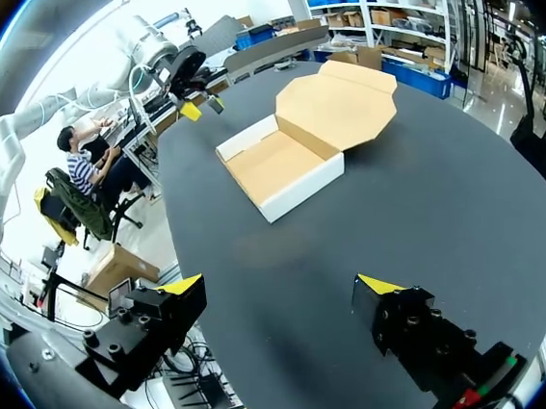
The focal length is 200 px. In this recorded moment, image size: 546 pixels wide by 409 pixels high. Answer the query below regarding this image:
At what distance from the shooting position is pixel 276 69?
2.393 ft

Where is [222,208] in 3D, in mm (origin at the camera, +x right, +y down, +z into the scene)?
(-85, 6, 336)

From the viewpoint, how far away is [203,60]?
0.336 metres

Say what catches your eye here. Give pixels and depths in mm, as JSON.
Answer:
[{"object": "box", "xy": [274, 166], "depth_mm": 355}]

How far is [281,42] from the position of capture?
1.602m

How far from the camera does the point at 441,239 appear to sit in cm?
18.7

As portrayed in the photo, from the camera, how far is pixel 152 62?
0.302 meters

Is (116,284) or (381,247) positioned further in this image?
(116,284)

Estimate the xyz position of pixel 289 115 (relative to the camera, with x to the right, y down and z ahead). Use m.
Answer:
(0.031, -0.176, 0.370)

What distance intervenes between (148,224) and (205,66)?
1.431 metres

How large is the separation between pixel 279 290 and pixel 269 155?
24.8 centimetres

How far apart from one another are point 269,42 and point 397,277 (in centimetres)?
213.3

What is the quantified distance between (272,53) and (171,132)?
1.675m

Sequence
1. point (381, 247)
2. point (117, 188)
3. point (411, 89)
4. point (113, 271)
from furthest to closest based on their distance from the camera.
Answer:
point (117, 188), point (113, 271), point (411, 89), point (381, 247)

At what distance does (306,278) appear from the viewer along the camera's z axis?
22.4 cm

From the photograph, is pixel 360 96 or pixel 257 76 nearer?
pixel 360 96

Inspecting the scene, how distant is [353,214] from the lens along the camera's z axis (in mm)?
253

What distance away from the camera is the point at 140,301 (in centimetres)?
6.4
